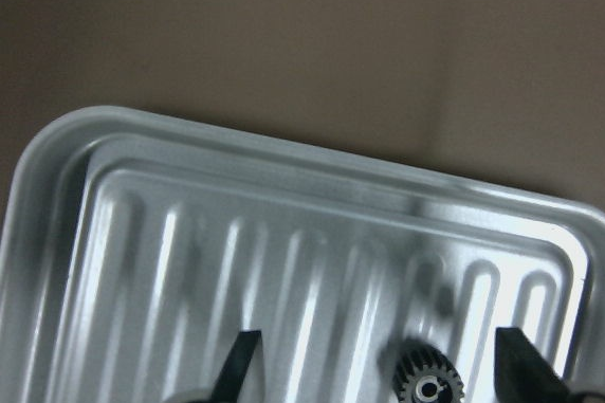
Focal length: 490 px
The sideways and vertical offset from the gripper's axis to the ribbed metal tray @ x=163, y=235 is 0.071 m left and 0.037 m up.
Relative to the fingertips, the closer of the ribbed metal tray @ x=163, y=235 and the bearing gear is the bearing gear.
